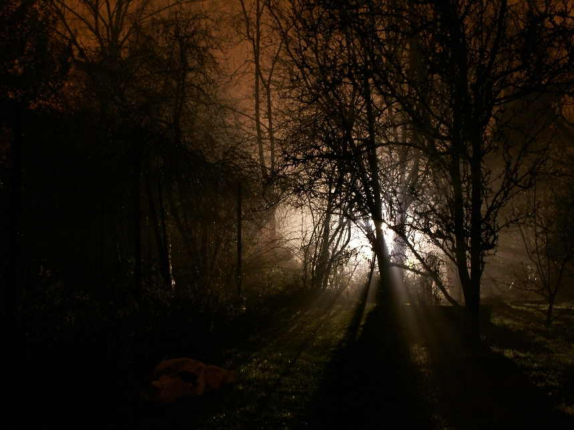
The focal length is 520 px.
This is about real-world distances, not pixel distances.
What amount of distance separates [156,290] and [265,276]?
7.94 m

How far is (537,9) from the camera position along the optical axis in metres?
6.78

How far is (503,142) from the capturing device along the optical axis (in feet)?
22.4

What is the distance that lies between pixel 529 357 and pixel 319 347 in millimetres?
2968

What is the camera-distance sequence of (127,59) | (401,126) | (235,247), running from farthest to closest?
(235,247), (127,59), (401,126)

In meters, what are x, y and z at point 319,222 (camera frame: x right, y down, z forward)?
(0.96, 0.23, 15.38)

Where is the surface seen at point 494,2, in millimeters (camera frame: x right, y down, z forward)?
(2933, -3009, 7363)

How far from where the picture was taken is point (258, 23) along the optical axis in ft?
62.9

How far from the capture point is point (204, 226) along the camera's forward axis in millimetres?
11712

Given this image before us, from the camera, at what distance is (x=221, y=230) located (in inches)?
485

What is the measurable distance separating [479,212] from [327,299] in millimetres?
8766

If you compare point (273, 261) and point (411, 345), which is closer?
point (411, 345)

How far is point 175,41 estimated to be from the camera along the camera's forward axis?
11475 millimetres

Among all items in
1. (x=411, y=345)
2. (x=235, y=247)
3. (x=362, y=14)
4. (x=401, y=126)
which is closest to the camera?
(x=362, y=14)

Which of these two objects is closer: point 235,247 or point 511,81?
point 511,81

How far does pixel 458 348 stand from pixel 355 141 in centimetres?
547

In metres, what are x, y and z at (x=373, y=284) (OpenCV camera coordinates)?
(2.84, 2.29, 17.10)

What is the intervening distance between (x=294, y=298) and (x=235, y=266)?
181cm

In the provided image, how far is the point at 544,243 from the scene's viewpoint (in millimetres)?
11969

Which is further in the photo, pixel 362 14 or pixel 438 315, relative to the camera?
pixel 438 315

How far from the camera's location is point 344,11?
6756 millimetres

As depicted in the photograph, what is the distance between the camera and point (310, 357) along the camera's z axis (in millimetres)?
7468

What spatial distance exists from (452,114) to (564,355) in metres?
3.63
